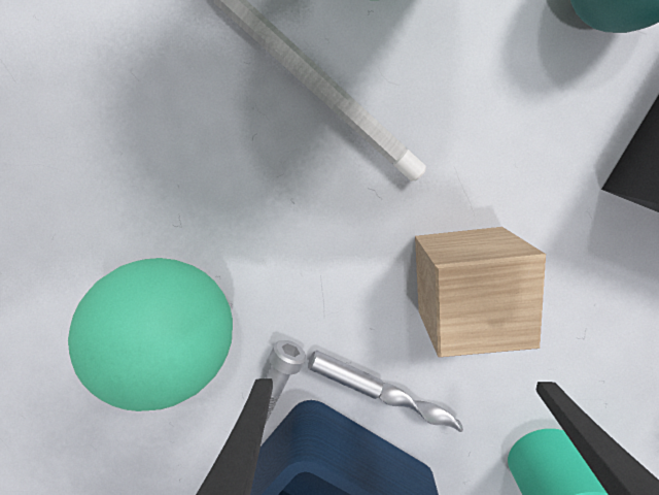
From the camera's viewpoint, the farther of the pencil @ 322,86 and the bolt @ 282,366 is the bolt.
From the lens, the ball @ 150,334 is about fourteen centimetres away.
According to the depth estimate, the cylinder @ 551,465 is twenty centimetres from the camera.
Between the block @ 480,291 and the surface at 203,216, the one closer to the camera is the block @ 480,291.
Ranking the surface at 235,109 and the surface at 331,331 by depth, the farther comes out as the surface at 331,331.
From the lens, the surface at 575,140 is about seventeen centimetres away.
